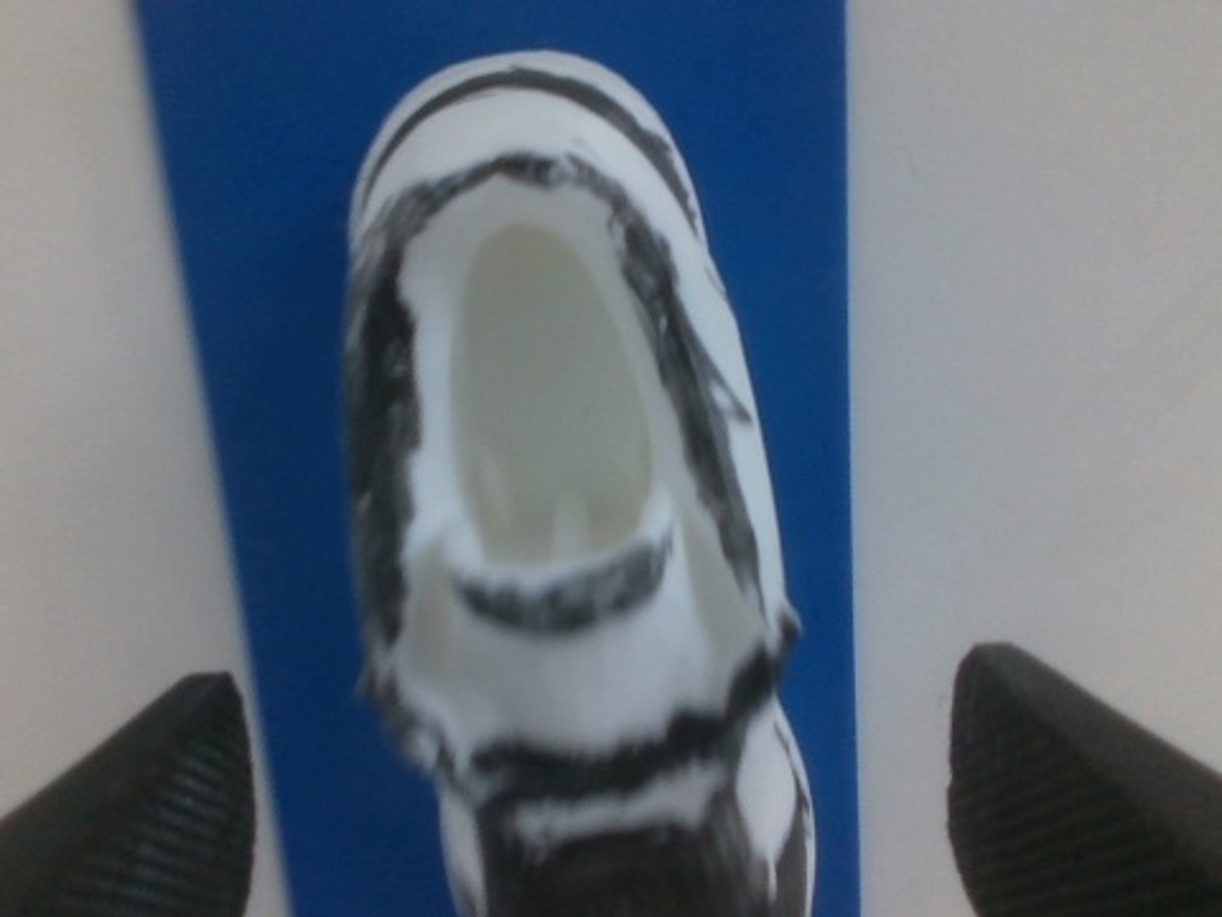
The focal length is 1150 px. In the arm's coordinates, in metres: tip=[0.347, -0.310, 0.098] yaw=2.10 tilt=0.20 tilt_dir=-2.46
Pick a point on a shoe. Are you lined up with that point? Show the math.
Shoe: pixel (579, 622)
Spot straight below the gripper: (608, 754)
Offset right in the picture ≈ -0.003 m
Offset up in the picture ≈ 0.015 m
Picture right, in the arm's axes = (cos(yaw), sin(yaw)) = (cos(2.10), sin(2.10)) = (-0.505, 0.863)
Picture up, in the arm's axes = (-sin(yaw), cos(yaw)) = (-0.863, -0.505)
Move = offset right × picture right + offset up × picture up = -0.003 × (-0.505, 0.863) + 0.015 × (-0.863, -0.505) = (-0.011, -0.010) m
Target = tip + move = (0.347, -0.310) + (-0.011, -0.010) = (0.336, -0.320) m
Length of the move = √((-0.011)² + (-0.010)²) = 0.015 m
Lined up (within 0.02 m)? 0.015 < 0.02, so yes
